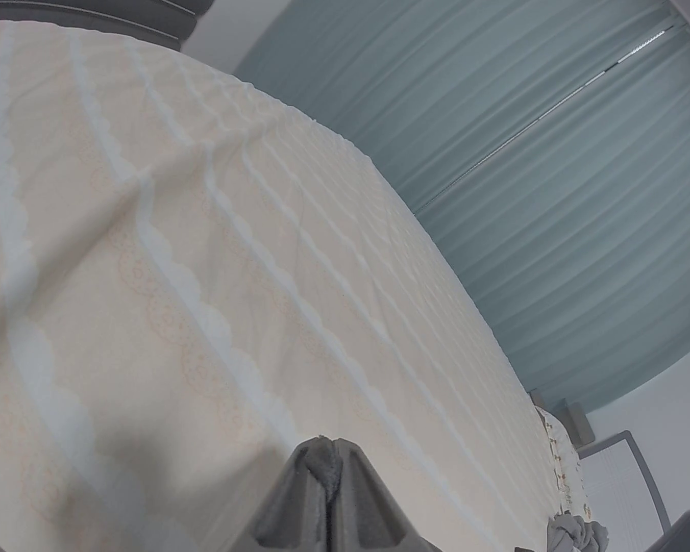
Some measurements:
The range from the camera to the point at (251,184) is 9.5 inches.
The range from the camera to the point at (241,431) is 4.1 inches.
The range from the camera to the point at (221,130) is 10.3 inches.
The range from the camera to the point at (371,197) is 24.8 inches.
